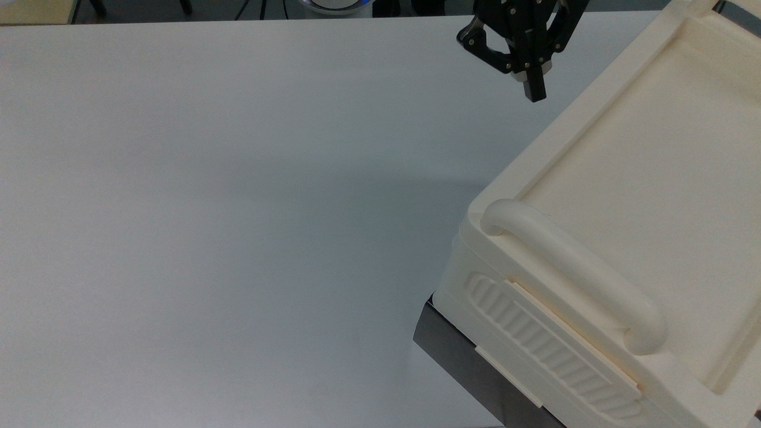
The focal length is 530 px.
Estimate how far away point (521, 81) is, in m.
0.535
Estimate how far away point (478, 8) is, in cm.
48.9
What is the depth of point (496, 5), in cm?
48.6
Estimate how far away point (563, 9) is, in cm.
50.3
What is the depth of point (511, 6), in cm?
48.0
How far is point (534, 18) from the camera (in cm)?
49.2
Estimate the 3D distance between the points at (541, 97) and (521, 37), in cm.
7.3
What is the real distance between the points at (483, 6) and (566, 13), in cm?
8.3
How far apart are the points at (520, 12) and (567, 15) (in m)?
0.047
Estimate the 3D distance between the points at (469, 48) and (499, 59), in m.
0.032
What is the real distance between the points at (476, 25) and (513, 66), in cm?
5.8
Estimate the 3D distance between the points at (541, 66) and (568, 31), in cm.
4.1
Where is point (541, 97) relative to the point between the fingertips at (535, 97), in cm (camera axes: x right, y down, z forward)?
0.3, 0.3, -1.1
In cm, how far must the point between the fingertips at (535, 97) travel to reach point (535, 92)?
1.6
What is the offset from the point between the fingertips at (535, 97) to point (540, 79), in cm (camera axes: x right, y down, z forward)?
-0.2, -1.3, -2.2
